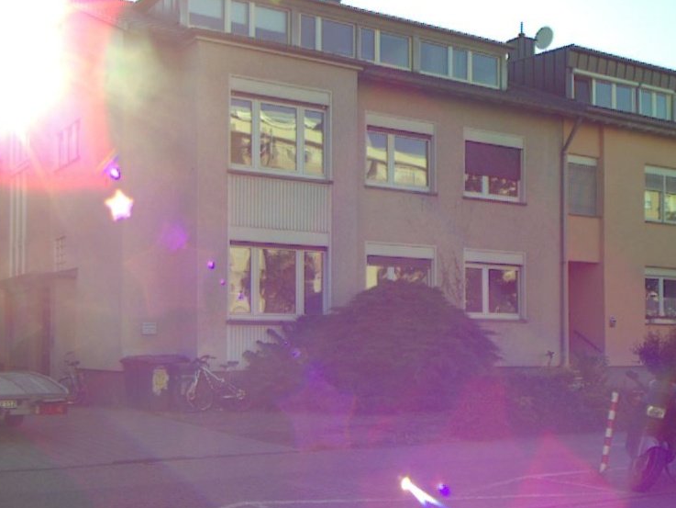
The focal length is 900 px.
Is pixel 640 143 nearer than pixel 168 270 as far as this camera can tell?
No

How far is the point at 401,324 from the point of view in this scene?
19.2m

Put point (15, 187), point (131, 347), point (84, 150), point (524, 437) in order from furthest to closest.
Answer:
point (15, 187) → point (84, 150) → point (131, 347) → point (524, 437)

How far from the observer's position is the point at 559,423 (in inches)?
609

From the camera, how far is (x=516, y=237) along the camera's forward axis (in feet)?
83.8

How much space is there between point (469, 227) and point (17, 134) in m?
12.4

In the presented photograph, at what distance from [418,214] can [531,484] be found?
14131 millimetres

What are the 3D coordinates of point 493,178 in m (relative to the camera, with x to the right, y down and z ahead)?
(4.71, -2.17, 28.32)

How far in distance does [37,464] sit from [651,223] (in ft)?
74.8

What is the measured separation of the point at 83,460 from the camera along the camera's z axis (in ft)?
34.8

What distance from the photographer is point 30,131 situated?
23308mm

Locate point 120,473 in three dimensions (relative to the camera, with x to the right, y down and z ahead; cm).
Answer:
(-243, 235, 979)

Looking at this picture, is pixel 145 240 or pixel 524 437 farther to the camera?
pixel 145 240

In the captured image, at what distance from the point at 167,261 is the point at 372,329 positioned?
466 cm

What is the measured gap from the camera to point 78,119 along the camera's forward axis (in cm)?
2130

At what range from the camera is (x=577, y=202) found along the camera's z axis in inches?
1072

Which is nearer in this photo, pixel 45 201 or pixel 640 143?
pixel 45 201

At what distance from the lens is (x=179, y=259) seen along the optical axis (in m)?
19.3

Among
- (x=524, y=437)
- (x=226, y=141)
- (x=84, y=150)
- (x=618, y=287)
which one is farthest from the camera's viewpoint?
(x=618, y=287)

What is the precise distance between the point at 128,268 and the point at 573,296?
48.1 ft

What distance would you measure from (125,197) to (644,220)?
16.8m

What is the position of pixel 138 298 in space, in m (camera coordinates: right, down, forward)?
(-4.29, 0.90, 19.03)

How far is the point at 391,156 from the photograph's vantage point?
25.3 metres
